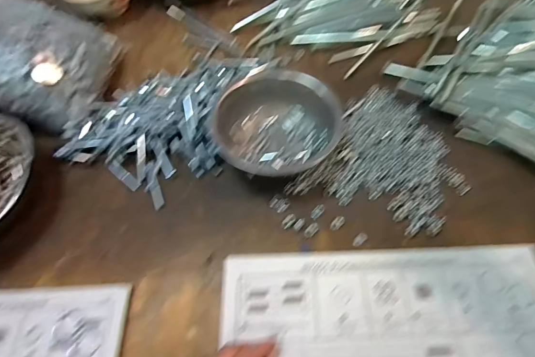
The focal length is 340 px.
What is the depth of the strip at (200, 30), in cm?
65.5
